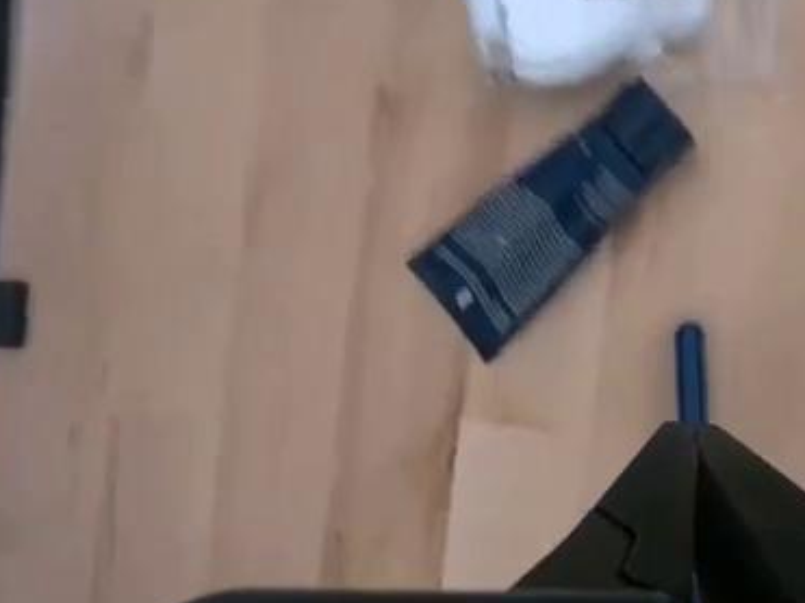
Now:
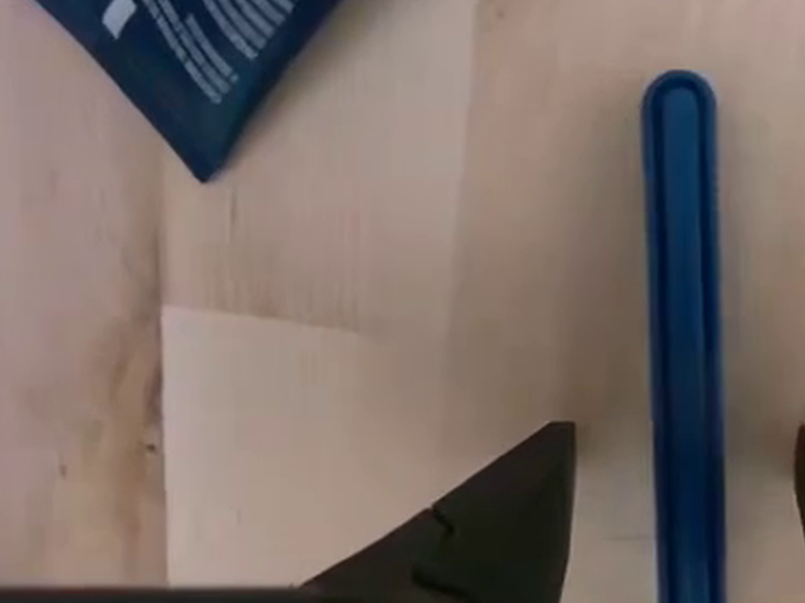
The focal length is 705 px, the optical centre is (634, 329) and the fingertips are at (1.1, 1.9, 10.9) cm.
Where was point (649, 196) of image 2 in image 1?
[677, 373]
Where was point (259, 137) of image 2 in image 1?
[512, 346]
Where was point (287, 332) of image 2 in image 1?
[515, 431]
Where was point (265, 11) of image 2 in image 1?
[525, 297]
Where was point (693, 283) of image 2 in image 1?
[696, 409]
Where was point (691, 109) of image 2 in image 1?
[693, 337]
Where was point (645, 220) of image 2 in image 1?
[675, 384]
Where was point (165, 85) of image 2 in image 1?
[479, 325]
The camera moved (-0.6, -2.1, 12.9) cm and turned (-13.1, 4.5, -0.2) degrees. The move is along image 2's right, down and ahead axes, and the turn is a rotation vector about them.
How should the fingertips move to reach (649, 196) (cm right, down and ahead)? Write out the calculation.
In image 1: (677, 373)
Lens distortion: small, but the parallax is too slight for a reliable depth
Depth by eye ≈ 9.5 cm
Right of the camera = (x − centre x) × depth / focal length = (649 − 634) × 9.5 / 705 = 0.2 cm
Down from the camera = (y − centre y) × depth / focal length = (196 − 329) × 9.5 / 705 = -1.8 cm
Offset = (right, down, depth) − fingertips = (0.2, -1.8, 9.5) − (1.1, 1.9, 10.9) = (-0.9, -3.7, -1.4) cm
Between the fingers? no
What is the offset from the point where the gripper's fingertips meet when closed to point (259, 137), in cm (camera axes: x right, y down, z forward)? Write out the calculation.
In image 1: (512, 346)
Lens distortion: small
Without the rotation = (512, 346) rotated by (13.1, -4.5, 0.2) degrees = (451, 181)
Shift in x = 451 − 259 = 192 px
Pixels from centre = 451 − 634 = -183 px
Depth = (focal length × move right − pixels from centre × move ahead) / shift = (705 × (-0.6) − (-183) × 12.9) / 192 = (-423 − (-2360.7)) / 192 = 1937.7 / 192 = 10.1 cm
Right of the camera = (x − centre x) × depth / focal length = (259 − 634) × 10.1 / 705 = -5.4 cm
Down from the camera = (y − centre y) × depth / focal length = (137 − 329) × 10.1 / 705 = -2.8 cm
Offset = (right, down, depth) − fingertips = (-5.4, -2.8, 10.1) − (1.1, 1.9, 10.9) = (-6.5, -4.7, -0.8) cm
Between the fingers? no
